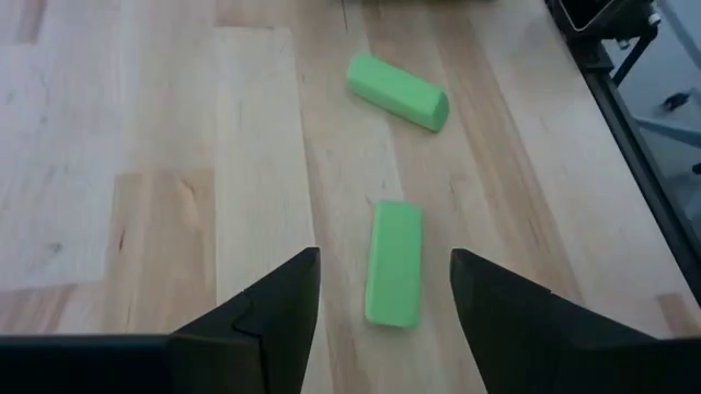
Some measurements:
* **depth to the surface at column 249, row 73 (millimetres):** 196
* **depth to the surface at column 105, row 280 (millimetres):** 145
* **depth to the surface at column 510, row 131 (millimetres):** 207
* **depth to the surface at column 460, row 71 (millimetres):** 220
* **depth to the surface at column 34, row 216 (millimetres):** 150
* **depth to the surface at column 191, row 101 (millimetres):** 184
